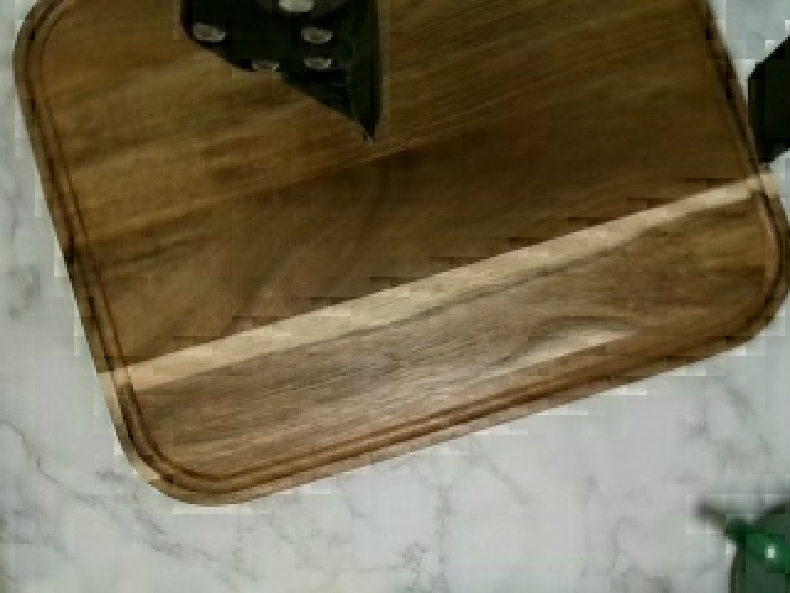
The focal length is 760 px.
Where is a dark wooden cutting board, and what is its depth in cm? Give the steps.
Position in the image: (351, 297)
Edge pixels: (71, 272), (729, 78)
Size in the image = sqrt((729 - 71)^2 + (272 - 78)^2) = 686 px
Real size ≈ 38.7 cm
Distance from the camera = focal length * real size / size in the image = 760 * 38.7 / 686 = 42.9 cm
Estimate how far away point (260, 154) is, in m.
0.427
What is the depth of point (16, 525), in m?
0.423
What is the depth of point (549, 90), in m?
0.436
